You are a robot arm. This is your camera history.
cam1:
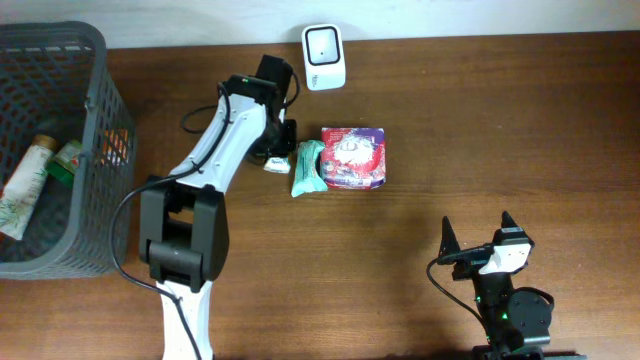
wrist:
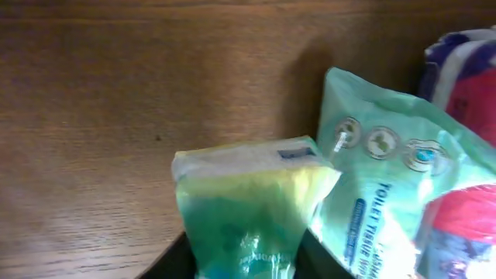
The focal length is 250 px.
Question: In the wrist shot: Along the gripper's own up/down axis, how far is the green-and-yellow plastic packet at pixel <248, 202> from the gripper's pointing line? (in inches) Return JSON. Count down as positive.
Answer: {"down_in": -1.1}

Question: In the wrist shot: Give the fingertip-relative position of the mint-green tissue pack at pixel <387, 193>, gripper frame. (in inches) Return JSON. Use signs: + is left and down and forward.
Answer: {"left_in": -2.3, "down_in": -0.2, "forward_in": 0.6}

